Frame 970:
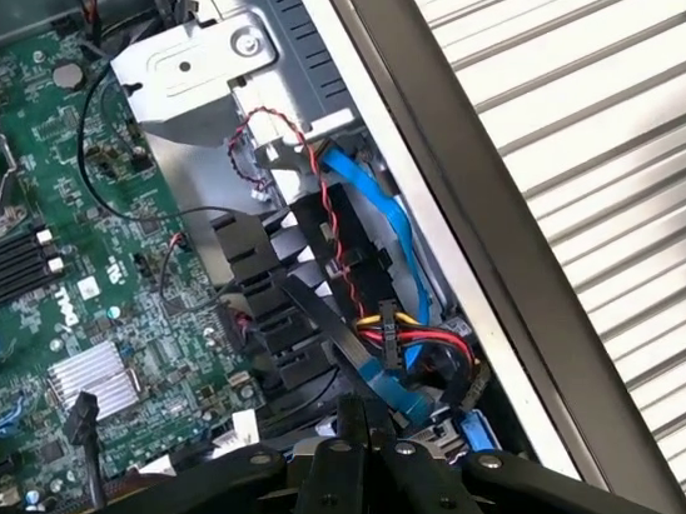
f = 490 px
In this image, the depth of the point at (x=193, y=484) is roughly 9 cm.
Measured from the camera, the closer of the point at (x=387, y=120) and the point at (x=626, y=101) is the point at (x=387, y=120).
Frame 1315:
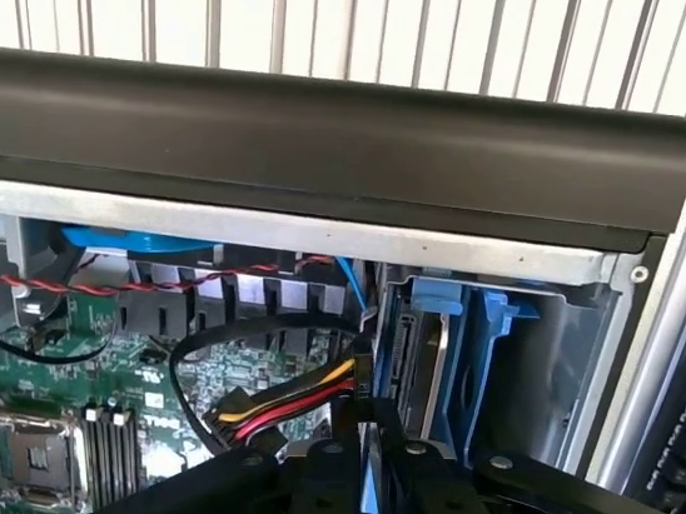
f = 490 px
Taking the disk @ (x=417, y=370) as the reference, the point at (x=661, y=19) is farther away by 10 cm.
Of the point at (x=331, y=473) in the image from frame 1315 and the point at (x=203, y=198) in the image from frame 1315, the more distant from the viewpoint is the point at (x=203, y=198) in the image from frame 1315.
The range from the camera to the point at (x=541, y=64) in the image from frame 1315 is 29 cm.
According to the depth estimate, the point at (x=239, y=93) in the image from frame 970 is 28 cm from the camera.
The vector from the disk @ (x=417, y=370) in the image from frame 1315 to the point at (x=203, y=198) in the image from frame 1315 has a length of 10 cm.
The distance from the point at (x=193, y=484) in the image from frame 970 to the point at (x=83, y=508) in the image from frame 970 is 19 cm.
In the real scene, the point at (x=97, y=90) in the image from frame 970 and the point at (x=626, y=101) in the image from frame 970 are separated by 41 cm, point to point.
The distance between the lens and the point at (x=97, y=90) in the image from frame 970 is 35 cm.
